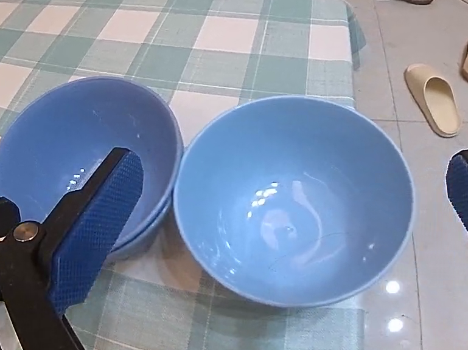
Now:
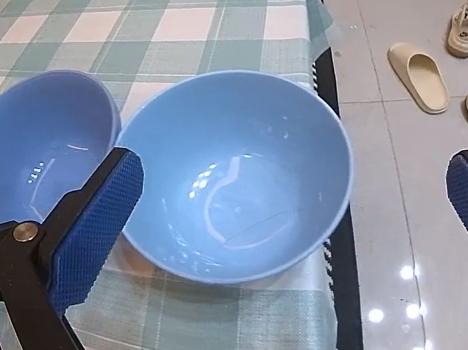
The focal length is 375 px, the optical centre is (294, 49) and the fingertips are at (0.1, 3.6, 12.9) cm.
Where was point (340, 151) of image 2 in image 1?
[401, 185]
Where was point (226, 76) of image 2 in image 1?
[287, 101]
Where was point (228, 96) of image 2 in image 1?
[289, 122]
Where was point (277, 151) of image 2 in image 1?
[334, 178]
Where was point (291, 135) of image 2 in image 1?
[350, 164]
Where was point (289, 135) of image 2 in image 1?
[348, 163]
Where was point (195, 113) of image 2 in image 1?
[255, 136]
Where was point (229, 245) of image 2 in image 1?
[280, 265]
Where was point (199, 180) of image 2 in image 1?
[256, 200]
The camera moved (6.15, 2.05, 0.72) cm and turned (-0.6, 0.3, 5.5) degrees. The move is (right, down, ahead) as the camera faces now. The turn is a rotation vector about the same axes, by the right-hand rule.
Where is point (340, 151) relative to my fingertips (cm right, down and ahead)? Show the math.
Same point in image 1: (401, 185)
Lens distortion: too large to triangulate
Depth by eye ≈ 28.4 cm
Right of the camera ≈ 3.5 cm
Down from the camera ≈ 7.9 cm
From the fingertips = (right, down, depth) − fingertips = (3.5, 7.9, 28.4) − (0.1, 3.6, 12.9) = (3.4, 4.3, 15.5) cm
Is that point where the fingertips would close? no
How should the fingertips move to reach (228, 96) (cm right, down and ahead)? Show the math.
Same point in image 1: (289, 122)
Lens distortion: small
With the camera's turn undone = (289, 122) rotated by (0.6, -0.3, -5.5) degrees = (294, 118)
Disparity in x = 294 − 228 = 66 px
Pixels from centre = 294 − 294 = 0 px
Depth = (focal length × move right − pixels from centre × move ahead) ÷ disparity = (375 × 6.15 − 0 × 0.72) ÷ 66 = (2306.25 − 0) ÷ 66 = 2306.25 ÷ 66 = 34.9 cm
Right of the camera ≈ -6.3 cm
Down from the camera ≈ 4.5 cm
From the fingertips = (right, down, depth) − fingertips = (-6.3, 4.5, 34.9) − (0.1, 3.6, 12.9) = (-6.4, 0.9, 22.0) cm
Is that point where the fingertips would close? no
